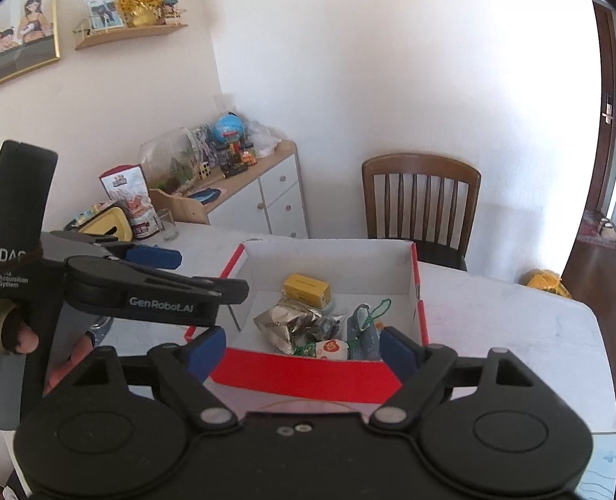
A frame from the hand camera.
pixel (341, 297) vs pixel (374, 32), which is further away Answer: pixel (374, 32)
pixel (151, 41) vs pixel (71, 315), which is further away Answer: pixel (151, 41)
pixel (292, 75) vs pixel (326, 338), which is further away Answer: pixel (292, 75)
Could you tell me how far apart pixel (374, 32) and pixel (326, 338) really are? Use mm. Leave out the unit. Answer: 1044
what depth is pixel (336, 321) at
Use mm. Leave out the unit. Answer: 405
